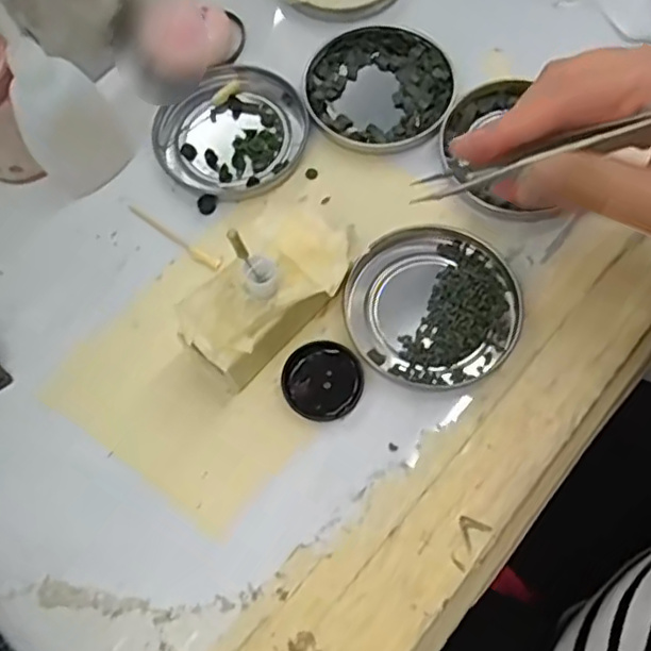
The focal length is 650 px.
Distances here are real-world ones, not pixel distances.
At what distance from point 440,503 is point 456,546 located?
18mm

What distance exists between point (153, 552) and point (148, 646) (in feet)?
0.116

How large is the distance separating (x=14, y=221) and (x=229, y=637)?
22.7 centimetres

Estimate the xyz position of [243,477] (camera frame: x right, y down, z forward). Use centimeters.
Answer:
(-3.6, 6.6, 28.3)

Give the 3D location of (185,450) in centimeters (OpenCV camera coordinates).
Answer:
(-6.2, 5.5, 28.7)

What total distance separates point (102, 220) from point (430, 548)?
221 millimetres

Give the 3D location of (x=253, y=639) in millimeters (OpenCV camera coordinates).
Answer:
(-29, 125, 260)

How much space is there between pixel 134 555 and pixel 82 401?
0.073 meters

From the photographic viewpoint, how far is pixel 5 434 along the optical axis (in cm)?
29.5

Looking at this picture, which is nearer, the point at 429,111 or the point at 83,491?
the point at 83,491

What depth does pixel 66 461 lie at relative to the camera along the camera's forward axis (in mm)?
290

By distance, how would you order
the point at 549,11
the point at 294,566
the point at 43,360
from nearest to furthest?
the point at 294,566 → the point at 43,360 → the point at 549,11

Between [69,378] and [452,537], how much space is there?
18.5 centimetres

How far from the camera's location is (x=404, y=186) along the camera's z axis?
0.322 metres

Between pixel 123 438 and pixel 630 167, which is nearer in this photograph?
pixel 630 167

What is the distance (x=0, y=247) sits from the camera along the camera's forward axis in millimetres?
330

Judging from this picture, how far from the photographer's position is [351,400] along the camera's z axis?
291mm

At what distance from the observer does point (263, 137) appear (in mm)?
344

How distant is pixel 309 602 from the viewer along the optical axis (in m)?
0.263

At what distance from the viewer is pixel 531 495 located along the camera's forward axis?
27.7 cm

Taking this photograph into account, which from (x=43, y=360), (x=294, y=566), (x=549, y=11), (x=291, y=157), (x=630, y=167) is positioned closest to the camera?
(x=630, y=167)

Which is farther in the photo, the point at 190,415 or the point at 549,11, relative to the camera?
the point at 549,11

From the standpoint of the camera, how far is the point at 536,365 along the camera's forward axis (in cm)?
29.6
